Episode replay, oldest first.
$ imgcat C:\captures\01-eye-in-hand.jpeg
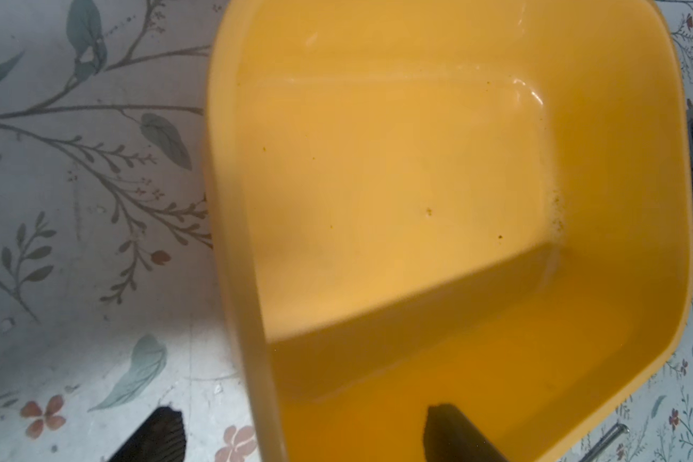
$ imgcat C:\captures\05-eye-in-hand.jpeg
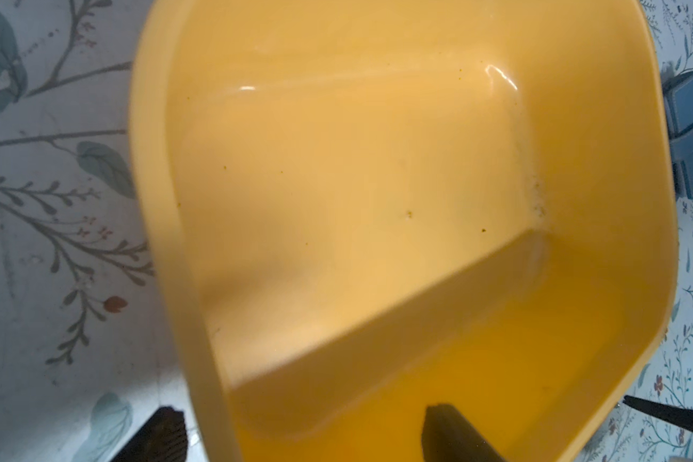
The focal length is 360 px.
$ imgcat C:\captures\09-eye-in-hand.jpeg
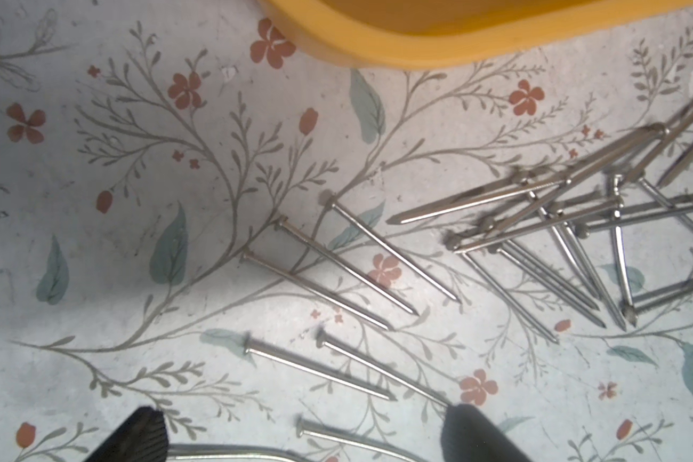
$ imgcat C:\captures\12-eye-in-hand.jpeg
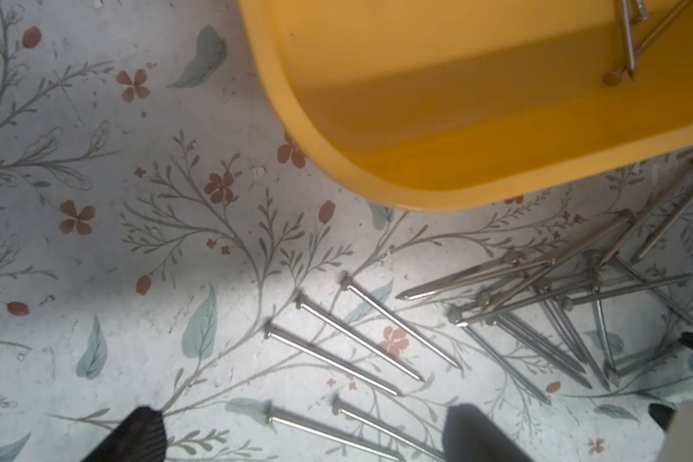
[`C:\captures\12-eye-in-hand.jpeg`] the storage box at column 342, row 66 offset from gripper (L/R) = 0.02 m to the right.
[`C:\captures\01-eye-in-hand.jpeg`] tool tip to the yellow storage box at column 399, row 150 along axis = 0.11 m.
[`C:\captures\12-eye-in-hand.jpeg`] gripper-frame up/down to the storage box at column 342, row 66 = 0.07 m up.
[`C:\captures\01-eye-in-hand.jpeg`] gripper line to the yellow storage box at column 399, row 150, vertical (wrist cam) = 0.04 m up.
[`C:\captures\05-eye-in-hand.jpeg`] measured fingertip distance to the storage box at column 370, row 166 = 0.10 m.
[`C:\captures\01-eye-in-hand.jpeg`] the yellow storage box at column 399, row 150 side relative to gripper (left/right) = Right.
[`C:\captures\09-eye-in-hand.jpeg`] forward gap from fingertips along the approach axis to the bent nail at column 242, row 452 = 0.04 m.
